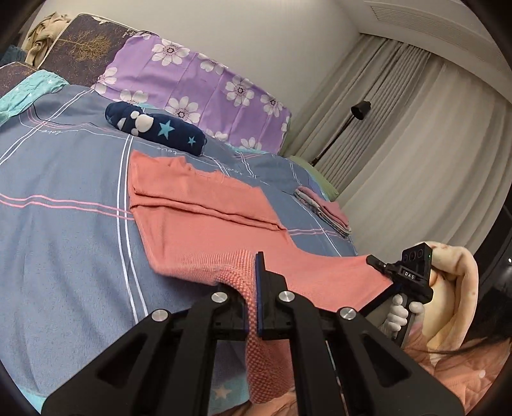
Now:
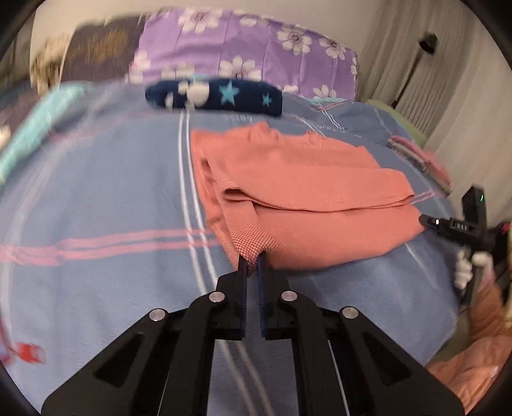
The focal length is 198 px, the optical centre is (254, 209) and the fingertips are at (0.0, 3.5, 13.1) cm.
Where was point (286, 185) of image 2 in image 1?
[184, 198]
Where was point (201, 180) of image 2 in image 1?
[131, 182]
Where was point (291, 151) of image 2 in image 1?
[196, 180]
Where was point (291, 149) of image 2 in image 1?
[196, 178]
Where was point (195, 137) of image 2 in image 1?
[133, 155]
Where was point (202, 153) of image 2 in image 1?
[135, 166]
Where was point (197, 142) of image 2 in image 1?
[133, 159]
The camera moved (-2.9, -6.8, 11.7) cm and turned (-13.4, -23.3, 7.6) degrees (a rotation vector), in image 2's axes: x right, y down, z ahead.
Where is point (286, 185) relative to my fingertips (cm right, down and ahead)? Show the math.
Match in image 1: (184, 198)
Lens distortion: small
Without the rotation = (184, 198) rotated by (13.4, 23.3, -7.6) degrees = (263, 156)
Disparity in y = 156 - 185 = -29 px
Pixels from centre = 156 - 209 = -53 px
Depth = (focal length * move down - pixels from centre * move ahead) / disparity = (198 * (-6.8) - (-53) * 11.7) / (-29) = (-1346.4 - (-620.1)) / (-29) = -726.3 / (-29) = 25.0 cm
Right of the camera = (x - centre x) * depth / focal length = (286 - 254) * 25.0 / 198 = 4.0 cm
Down from the camera = (y - centre y) * depth / focal length = (185 - 209) * 25.0 / 198 = -3.0 cm
From the fingertips = (right, down, depth) - fingertips = (4.0, -3.0, 25.0) - (0.0, 3.5, 13.1) = (4.0, -6.5, 11.9) cm
Between the fingers? no
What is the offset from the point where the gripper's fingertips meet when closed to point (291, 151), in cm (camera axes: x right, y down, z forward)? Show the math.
Match in image 1: (196, 180)
Lens distortion: too large to triangulate
Estimated depth ≈ 31.6 cm
Right of the camera ≈ 6.2 cm
Down from the camera ≈ -9.6 cm
From the fingertips = (right, down, depth) - fingertips = (6.2, -9.6, 31.6) - (0.0, 3.5, 13.1) = (6.2, -13.1, 18.5) cm
Between the fingers? no
